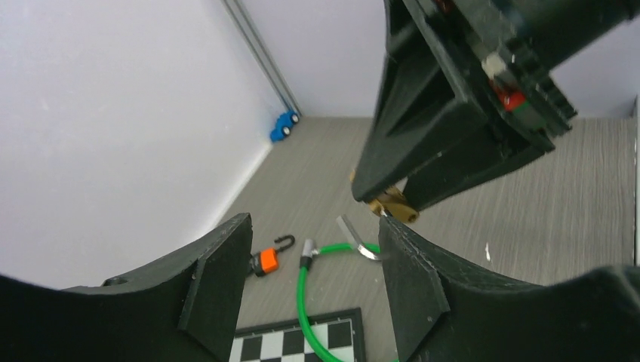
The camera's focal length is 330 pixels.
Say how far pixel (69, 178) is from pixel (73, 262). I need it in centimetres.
Best guess: 14.8 centimetres.
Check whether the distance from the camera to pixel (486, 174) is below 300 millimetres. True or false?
true
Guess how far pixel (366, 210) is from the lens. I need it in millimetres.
It's about 596 millimetres away.
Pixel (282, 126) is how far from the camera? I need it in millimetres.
Roughly 866 millimetres from the viewpoint.
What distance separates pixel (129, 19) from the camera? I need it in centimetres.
Its depth is about 58.9 centimetres.
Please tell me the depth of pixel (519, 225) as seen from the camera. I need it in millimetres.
Estimated at 465 millimetres.
